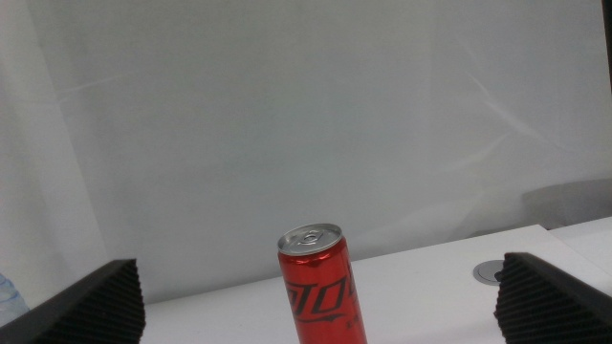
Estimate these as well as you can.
Q: Give me the depth of the red soda can located at (x=320, y=281). Measure in cm. No need to be exact.
A: 31 centimetres
Q: Check whether the end effector's approach axis comes within 5 centimetres of the red soda can located at (x=320, y=281). True or false?
A: false
